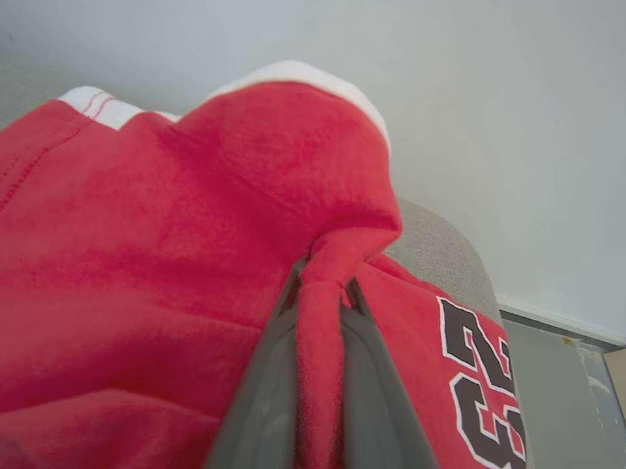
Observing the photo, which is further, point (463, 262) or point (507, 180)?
point (507, 180)

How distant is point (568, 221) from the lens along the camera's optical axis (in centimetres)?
41.5

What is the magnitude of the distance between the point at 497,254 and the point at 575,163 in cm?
17.9

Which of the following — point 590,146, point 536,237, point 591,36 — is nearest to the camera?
point 591,36

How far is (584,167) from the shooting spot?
35.4 cm

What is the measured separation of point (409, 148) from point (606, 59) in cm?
19.5

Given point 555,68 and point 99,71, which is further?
point 99,71

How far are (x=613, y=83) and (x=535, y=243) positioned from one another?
0.781ft

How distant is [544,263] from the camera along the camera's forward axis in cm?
48.5

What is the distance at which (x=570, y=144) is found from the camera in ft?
1.111

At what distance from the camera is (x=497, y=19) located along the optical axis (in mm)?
273

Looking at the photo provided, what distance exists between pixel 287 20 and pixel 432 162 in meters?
0.217

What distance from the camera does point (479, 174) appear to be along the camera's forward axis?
1.277 feet

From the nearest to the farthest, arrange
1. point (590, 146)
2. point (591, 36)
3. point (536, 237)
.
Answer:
point (591, 36)
point (590, 146)
point (536, 237)

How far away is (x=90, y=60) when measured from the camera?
14.26 inches

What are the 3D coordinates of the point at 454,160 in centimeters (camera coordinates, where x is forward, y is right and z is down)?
(38.1, 17.0, -8.9)

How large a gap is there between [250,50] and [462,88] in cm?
21.4

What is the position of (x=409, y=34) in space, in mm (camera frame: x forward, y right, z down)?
(295, 88, -181)

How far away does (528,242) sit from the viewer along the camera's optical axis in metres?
0.458

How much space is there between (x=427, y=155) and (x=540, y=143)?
0.123 m

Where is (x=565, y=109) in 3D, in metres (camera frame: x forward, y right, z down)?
(0.314, 0.258, -0.129)

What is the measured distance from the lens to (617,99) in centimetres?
29.6

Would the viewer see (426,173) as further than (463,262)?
Yes
